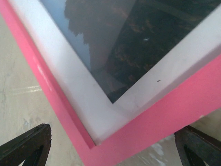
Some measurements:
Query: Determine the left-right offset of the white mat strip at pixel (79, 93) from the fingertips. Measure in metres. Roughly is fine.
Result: left by 0.04 meters
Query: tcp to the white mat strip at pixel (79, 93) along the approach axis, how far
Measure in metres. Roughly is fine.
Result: 0.06 meters
